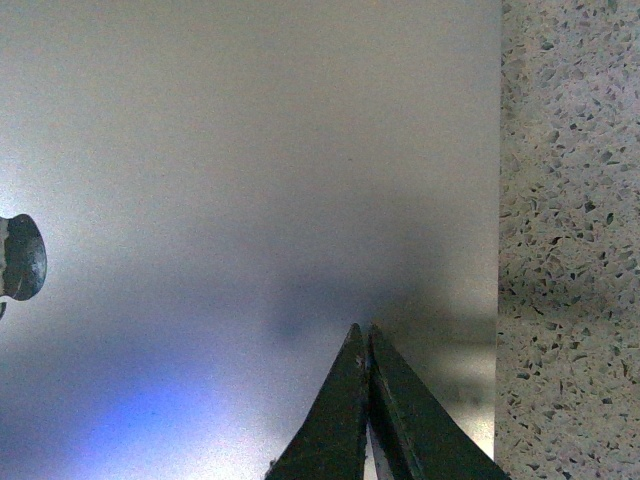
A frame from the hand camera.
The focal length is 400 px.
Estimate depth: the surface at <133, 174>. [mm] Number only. 116
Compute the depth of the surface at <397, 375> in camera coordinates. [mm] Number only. 80
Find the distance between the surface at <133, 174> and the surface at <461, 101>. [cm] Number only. 9.6
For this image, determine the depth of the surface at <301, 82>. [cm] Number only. 11.0
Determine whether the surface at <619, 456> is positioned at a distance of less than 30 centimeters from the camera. Yep
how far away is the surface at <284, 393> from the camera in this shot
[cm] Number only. 10.7
